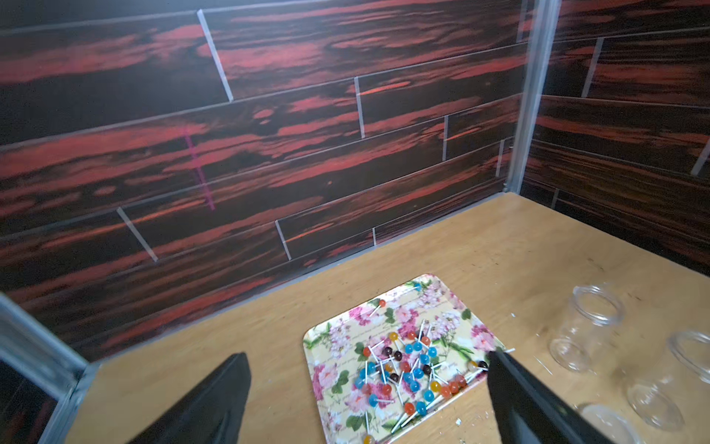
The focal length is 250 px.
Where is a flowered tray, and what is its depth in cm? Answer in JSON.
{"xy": [422, 299], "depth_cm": 49.7}
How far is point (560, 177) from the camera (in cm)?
68.4
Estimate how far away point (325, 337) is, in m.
0.459
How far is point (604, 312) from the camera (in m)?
0.319
